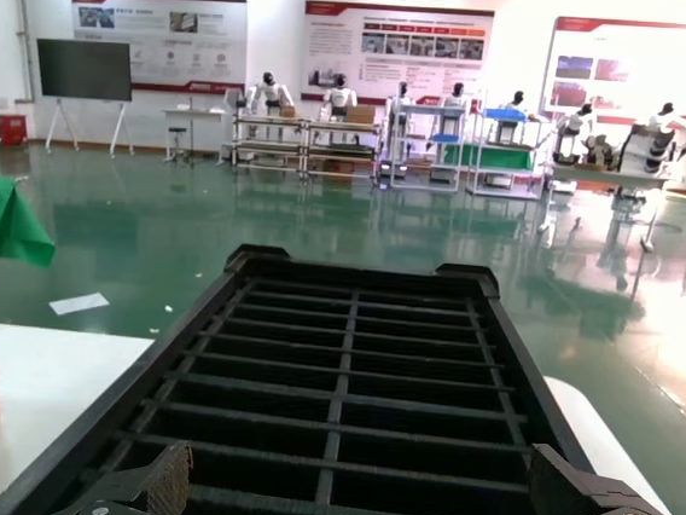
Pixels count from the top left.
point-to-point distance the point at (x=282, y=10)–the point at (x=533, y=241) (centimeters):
425
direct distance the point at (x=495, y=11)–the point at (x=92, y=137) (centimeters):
564
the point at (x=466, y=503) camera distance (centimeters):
31
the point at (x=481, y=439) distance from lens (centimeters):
37
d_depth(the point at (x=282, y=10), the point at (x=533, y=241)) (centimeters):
170
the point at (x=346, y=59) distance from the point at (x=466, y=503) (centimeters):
634
